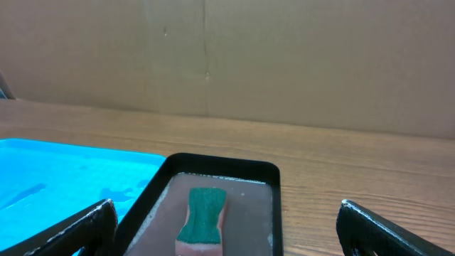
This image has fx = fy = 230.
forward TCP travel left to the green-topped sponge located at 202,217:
143 mm
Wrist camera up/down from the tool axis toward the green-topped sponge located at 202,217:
Down
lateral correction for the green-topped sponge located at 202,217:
Left
